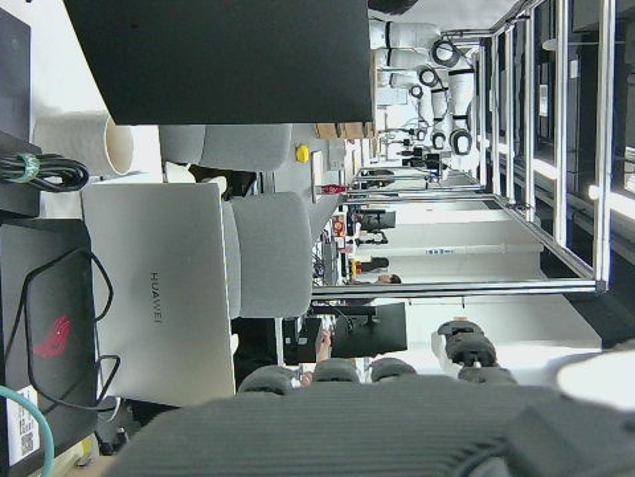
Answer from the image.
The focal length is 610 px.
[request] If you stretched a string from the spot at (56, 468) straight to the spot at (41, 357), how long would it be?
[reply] 14.1 cm
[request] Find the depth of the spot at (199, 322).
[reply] 83.2 cm
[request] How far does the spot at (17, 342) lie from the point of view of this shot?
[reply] 66.5 cm
